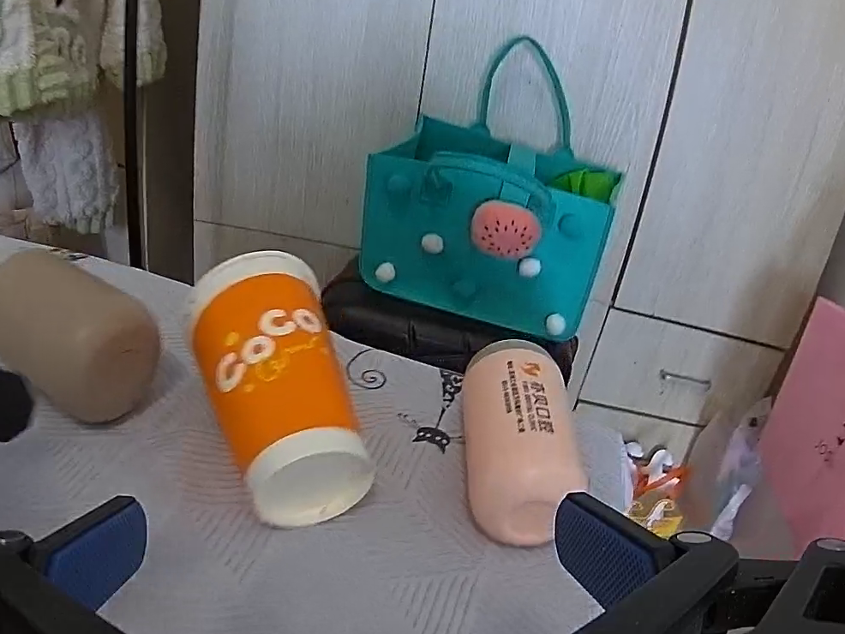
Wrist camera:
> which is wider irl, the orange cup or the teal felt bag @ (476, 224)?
teal felt bag
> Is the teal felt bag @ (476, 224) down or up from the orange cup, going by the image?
up
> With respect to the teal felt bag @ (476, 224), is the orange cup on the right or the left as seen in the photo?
left
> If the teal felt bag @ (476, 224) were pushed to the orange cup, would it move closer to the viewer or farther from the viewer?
closer
